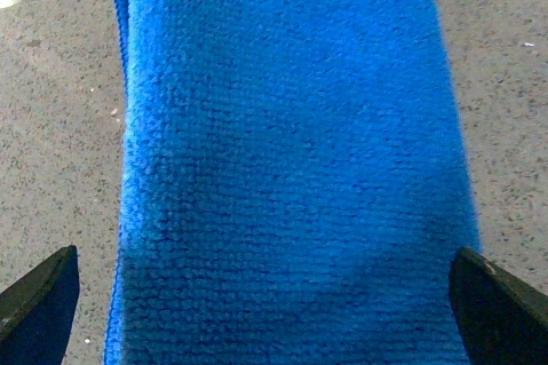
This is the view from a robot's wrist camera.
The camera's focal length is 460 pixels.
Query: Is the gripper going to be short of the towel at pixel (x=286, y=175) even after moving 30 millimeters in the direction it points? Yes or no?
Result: no
